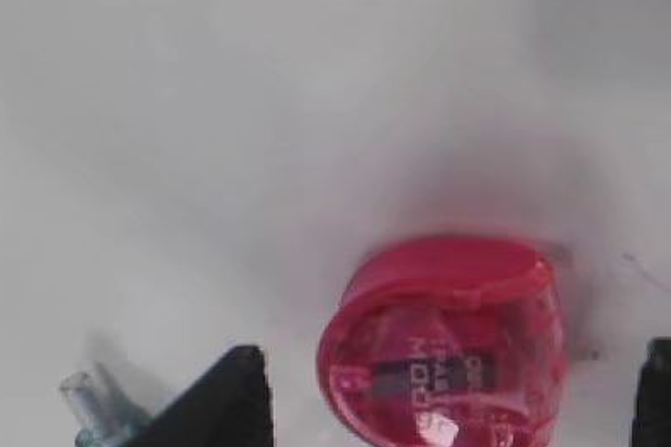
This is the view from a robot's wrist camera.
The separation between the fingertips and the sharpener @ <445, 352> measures 0.012m.
